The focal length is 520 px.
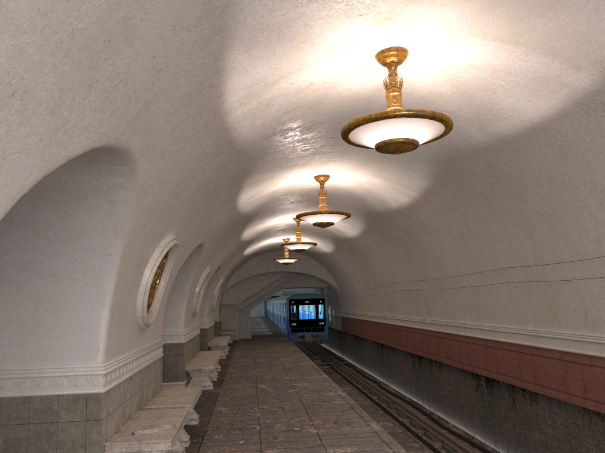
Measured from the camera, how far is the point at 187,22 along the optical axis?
3.06 meters

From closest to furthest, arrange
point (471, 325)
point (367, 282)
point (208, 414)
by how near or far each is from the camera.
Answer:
point (208, 414)
point (471, 325)
point (367, 282)

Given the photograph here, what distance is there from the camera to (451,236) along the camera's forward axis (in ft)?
31.5

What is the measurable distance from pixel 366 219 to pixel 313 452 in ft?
23.5

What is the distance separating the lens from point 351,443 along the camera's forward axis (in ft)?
21.0

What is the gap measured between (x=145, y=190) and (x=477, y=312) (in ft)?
23.5

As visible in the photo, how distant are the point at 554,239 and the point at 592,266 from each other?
0.63 m

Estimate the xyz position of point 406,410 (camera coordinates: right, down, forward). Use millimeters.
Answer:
(2434, 4310, 12231)

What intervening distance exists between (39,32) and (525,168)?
222 inches

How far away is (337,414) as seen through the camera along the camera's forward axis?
318 inches

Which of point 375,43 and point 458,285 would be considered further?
point 458,285

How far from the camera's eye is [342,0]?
3822 millimetres

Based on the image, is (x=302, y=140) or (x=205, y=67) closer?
(x=205, y=67)

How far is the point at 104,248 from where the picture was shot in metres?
4.77

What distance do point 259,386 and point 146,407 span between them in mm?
4786

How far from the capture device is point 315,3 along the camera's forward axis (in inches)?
147

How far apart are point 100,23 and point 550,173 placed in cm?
524

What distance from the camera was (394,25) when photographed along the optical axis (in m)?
4.36

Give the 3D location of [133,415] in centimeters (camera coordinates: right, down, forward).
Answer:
(-195, 218, 604)

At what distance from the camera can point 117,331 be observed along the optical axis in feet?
17.4

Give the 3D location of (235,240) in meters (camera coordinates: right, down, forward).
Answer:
(-1.77, 0.38, 13.80)

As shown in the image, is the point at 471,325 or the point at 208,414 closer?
the point at 208,414

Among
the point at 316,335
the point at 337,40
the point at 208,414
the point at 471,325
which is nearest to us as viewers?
the point at 337,40
